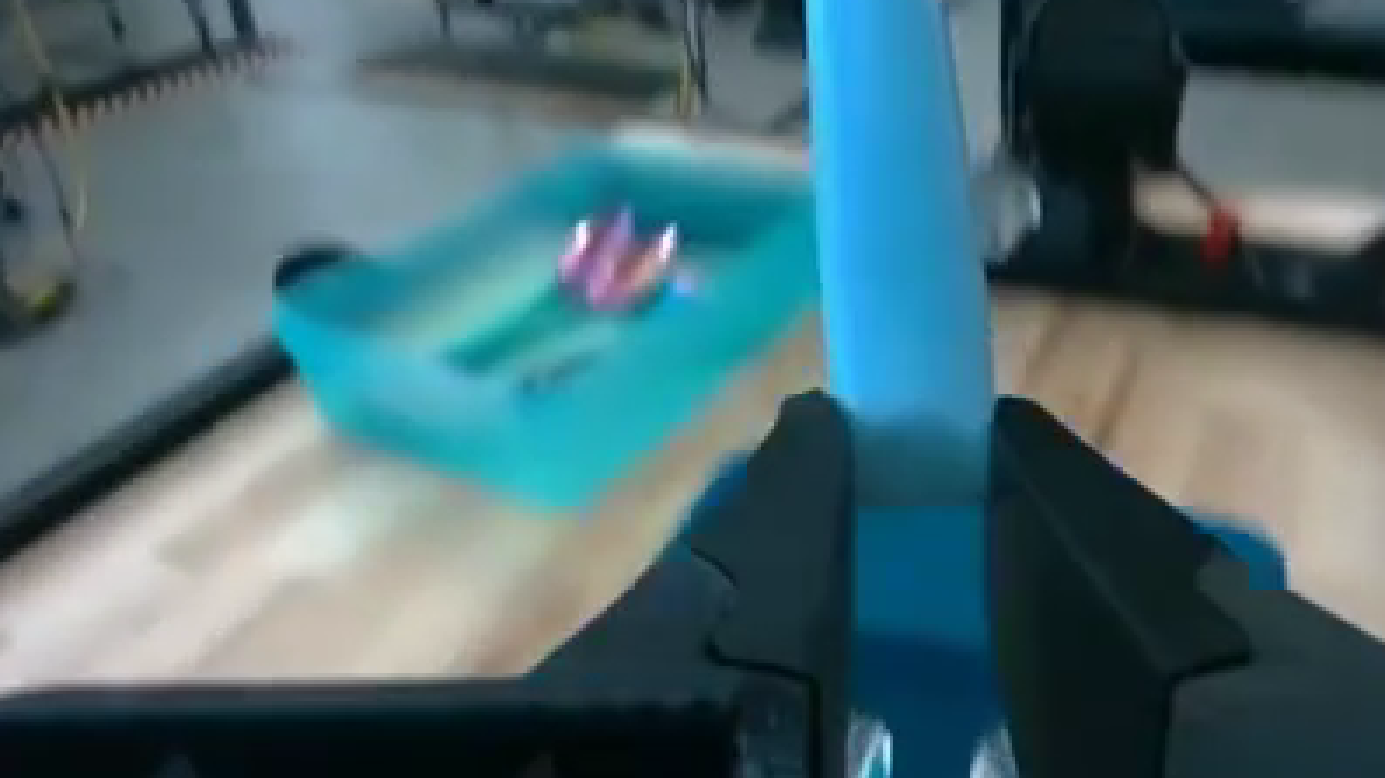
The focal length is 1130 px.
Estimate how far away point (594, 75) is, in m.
3.978
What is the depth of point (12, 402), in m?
2.231
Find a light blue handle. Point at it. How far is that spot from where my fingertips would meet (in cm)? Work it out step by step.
Where the fingertips would meet: at (917, 448), depth ≈ 11.0 cm
Light blue handle: at (898, 259), depth ≈ 9.8 cm
Ahead = object depth - fingertip depth = 9.8 - 11.0 = -1.2 cm
Right of the fingertips ≈ -0.3 cm
Down from the fingertips ≈ -1.8 cm
Straight-line distance = √(ahead² + right² + down²) = √((-1.2)² + (-0.3)² + (-1.8)²) = 2.2 cm
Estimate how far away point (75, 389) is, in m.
2.260
